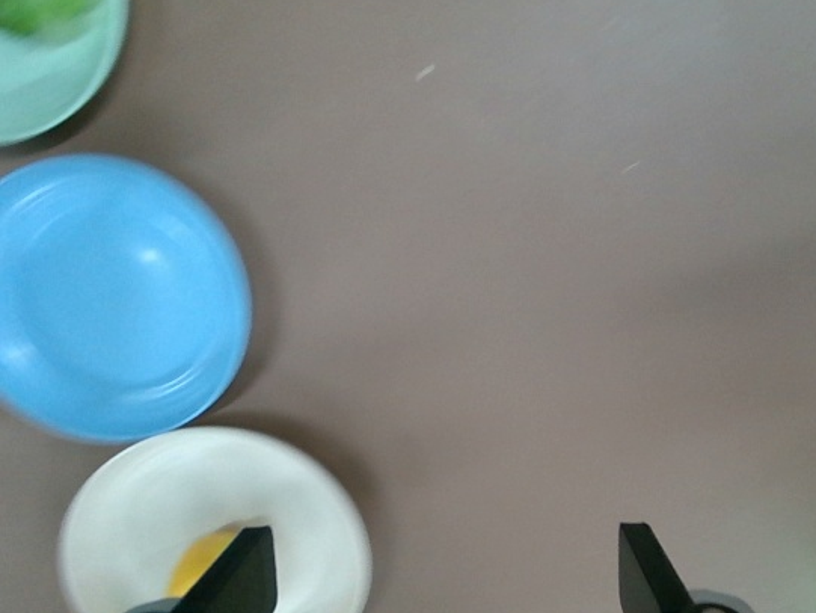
1. What planar nudge makes the fingers point straight at the green plate seen at (49, 77), in metres? Roughly is fine. Leave out the unit. Use signs: + is right and up.
(-0.27, 0.19)
2. Is the blue plate seen at (125, 298) less than 0.17 m from the gripper's fingertips? Reply YES or NO.
NO.
3. how far forward must the claw go to be level with the green plate seen at (49, 77)
Measure in metres. Roughly is fine. Leave out the unit.
0.24
